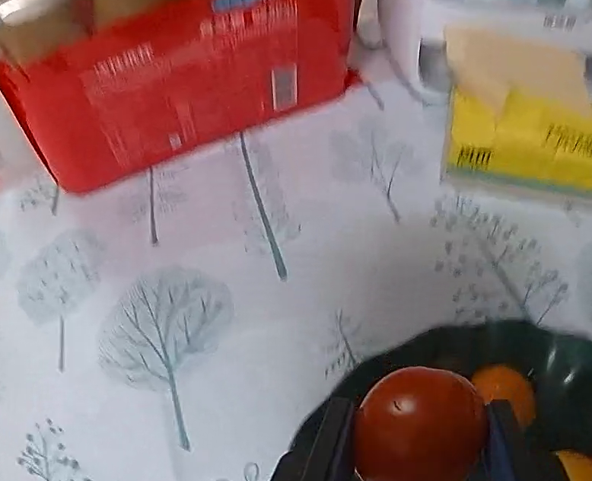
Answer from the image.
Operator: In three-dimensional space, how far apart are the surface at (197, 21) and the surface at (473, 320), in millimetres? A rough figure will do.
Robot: about 276 mm
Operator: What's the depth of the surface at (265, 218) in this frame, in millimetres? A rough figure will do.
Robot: about 343 mm
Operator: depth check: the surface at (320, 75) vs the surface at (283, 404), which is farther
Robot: the surface at (320, 75)
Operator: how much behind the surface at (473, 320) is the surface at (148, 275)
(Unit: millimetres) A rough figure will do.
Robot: about 53 mm
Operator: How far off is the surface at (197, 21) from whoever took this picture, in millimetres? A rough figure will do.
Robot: about 302 mm
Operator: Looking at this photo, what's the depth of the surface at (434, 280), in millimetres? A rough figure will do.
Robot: about 292 mm
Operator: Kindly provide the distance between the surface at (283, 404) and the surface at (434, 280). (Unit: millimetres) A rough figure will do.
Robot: about 125 mm
